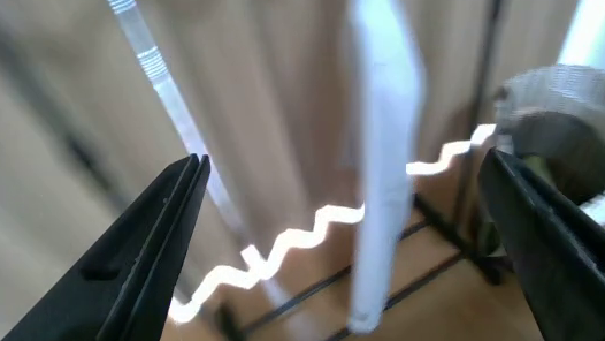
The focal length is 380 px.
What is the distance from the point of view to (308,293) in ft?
3.78

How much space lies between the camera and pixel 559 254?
0.348 feet

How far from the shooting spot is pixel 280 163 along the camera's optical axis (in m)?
1.04

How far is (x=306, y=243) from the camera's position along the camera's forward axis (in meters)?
1.28

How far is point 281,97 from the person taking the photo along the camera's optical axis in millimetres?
912

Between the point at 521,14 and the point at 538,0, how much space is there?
76 mm

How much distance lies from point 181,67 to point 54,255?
1.747 feet

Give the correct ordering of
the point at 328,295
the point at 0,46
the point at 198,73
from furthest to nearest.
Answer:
the point at 328,295, the point at 198,73, the point at 0,46

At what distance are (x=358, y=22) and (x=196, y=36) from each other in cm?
44.6

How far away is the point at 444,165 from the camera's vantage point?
1.39m

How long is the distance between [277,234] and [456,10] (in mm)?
833

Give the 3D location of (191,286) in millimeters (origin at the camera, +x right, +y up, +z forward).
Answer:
(-346, -361, 1175)

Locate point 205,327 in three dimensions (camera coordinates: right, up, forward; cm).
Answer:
(-29.6, -48.0, 114.2)

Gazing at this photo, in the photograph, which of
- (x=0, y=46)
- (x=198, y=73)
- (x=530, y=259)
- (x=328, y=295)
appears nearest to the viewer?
(x=530, y=259)

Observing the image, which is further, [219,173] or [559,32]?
[559,32]

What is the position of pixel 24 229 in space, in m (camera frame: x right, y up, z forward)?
(-0.581, -0.125, 0.798)

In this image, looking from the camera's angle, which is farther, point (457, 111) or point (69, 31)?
point (457, 111)

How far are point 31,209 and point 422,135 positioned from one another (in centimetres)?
108.7

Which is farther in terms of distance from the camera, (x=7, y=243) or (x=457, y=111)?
(x=457, y=111)

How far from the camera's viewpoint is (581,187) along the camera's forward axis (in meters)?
1.10

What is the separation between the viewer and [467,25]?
105.0 cm

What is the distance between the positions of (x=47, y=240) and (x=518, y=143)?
1.30 meters

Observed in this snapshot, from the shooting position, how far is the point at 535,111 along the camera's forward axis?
110.5 centimetres
